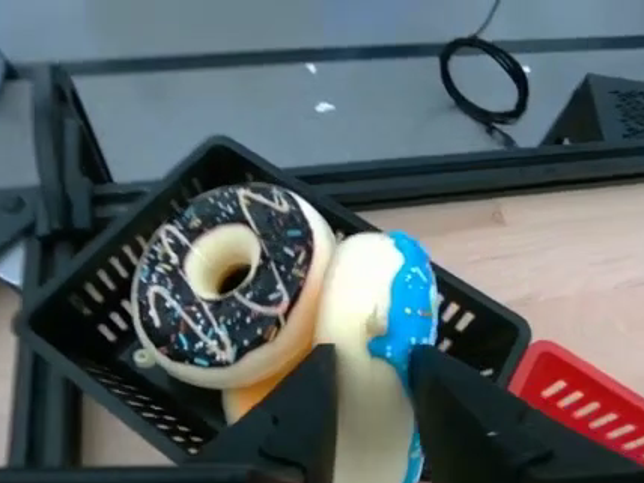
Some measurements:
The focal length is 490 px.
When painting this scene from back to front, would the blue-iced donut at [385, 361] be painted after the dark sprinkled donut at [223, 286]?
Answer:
Yes
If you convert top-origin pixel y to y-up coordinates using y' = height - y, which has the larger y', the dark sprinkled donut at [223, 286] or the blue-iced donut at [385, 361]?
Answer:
The dark sprinkled donut
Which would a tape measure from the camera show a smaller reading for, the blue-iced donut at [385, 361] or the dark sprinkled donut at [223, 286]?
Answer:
The blue-iced donut
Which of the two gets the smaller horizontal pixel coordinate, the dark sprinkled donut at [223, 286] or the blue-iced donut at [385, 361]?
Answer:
The dark sprinkled donut
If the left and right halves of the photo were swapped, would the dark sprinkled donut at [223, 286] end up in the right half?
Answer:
Yes
